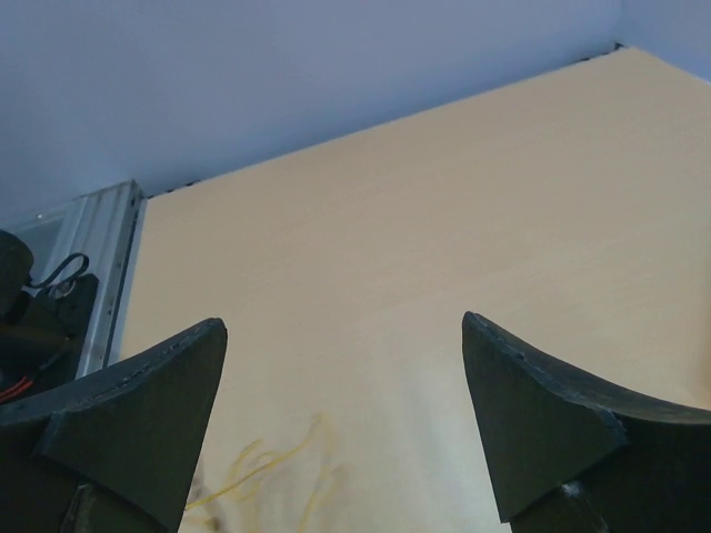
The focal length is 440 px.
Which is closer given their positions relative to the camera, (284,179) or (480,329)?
(480,329)

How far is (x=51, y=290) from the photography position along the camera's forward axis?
49.0 centimetres

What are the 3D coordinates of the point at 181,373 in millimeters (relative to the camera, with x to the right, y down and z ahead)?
(-45, 27, 112)

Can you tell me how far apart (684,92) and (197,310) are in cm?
59.8

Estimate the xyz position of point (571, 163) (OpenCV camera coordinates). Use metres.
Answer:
(0.227, -0.112, 0.462)

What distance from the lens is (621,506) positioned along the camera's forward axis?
0.063 metres

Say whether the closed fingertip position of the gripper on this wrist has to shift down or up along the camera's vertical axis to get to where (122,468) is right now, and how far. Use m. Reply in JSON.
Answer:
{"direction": "down", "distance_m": 0.019}

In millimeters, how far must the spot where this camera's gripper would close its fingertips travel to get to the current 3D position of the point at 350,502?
190

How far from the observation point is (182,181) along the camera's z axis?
0.647 meters

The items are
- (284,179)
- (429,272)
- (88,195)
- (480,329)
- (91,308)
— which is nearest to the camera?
(480,329)

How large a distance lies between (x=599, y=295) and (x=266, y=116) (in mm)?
473

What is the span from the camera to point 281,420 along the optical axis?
0.334 metres

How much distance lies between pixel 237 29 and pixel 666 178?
49.9cm

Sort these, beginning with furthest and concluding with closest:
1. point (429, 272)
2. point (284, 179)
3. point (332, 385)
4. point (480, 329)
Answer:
1. point (284, 179)
2. point (429, 272)
3. point (332, 385)
4. point (480, 329)

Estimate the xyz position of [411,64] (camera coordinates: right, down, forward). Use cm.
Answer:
(7.5, -28.3, 60.3)

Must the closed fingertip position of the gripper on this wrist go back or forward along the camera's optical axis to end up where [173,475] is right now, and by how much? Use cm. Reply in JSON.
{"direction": "back", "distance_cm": 4.2}

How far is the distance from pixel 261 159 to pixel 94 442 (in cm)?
61.2

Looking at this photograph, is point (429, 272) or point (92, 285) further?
point (92, 285)

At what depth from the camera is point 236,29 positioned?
0.526 meters

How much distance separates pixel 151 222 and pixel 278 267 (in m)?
0.217

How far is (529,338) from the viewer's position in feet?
1.107

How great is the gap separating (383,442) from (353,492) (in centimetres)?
3.8

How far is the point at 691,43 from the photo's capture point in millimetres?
528

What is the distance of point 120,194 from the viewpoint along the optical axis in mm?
614

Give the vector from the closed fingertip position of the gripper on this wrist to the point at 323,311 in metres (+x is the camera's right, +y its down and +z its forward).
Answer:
(-0.025, 0.018, 0.247)

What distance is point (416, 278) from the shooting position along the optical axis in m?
0.400

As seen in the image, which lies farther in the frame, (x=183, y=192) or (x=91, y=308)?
(x=183, y=192)
